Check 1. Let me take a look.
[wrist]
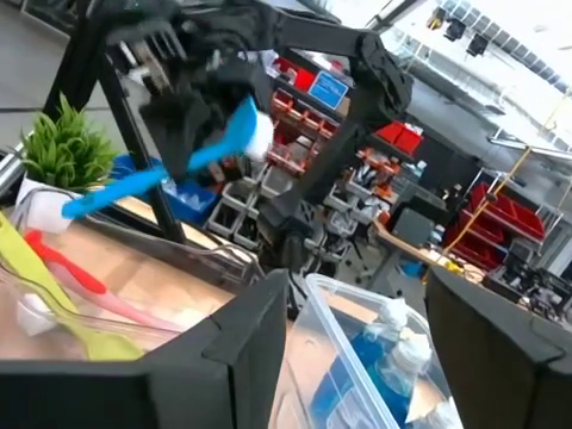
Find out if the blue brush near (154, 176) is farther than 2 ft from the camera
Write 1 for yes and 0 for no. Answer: 0
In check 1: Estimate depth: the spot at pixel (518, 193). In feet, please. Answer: Close to 14.2 ft.
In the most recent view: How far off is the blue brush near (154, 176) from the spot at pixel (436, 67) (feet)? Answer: Roughly 15.1 ft in a straight line.
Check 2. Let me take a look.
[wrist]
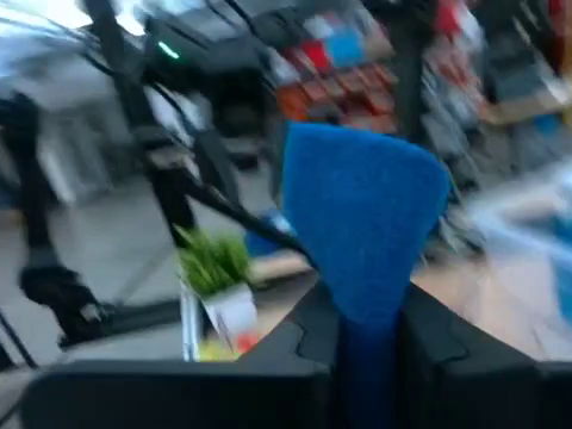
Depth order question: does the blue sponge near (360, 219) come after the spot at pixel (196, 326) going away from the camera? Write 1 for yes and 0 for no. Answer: 0
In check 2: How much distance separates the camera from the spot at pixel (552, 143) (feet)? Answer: Estimated at 8.4 ft.
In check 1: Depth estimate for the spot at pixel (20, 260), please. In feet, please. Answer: The camera is 1.0 ft from the spot at pixel (20, 260).
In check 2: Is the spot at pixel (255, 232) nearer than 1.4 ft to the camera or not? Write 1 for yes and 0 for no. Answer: 0
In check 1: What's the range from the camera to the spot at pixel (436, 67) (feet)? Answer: 13.9 ft or so.
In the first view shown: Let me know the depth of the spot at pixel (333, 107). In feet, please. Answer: The depth is 7.1 ft.
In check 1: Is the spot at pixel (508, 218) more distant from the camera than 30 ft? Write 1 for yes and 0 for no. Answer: 0
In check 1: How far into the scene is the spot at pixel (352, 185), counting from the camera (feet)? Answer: 6.9 ft from the camera.
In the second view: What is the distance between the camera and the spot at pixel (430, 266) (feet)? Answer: 1.9 ft, roughly.
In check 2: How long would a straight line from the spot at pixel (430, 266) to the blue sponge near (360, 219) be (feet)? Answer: Just about 1.8 ft.
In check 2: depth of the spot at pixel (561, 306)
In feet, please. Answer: I'd estimate 1.2 ft.
